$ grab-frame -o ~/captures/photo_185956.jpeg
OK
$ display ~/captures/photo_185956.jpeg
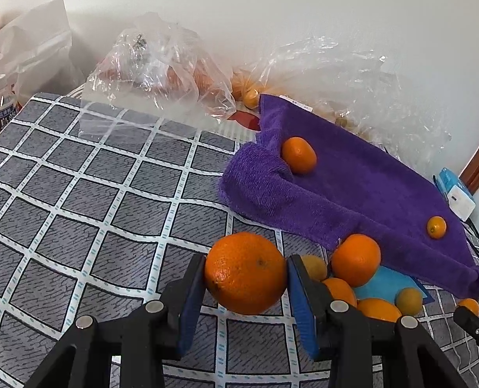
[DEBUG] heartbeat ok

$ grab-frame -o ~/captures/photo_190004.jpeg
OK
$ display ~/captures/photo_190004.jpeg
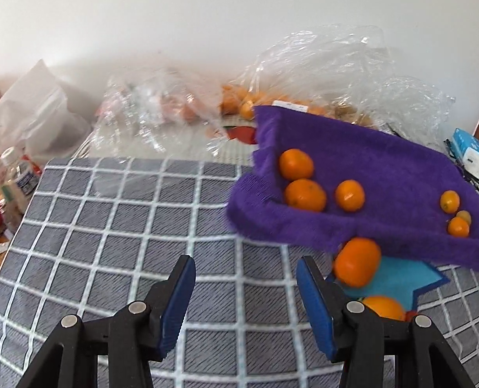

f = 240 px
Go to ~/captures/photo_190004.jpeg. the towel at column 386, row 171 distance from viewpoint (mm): 310
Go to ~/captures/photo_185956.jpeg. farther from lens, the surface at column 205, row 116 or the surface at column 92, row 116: surface at column 205, row 116
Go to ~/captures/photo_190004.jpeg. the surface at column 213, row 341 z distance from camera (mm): 146
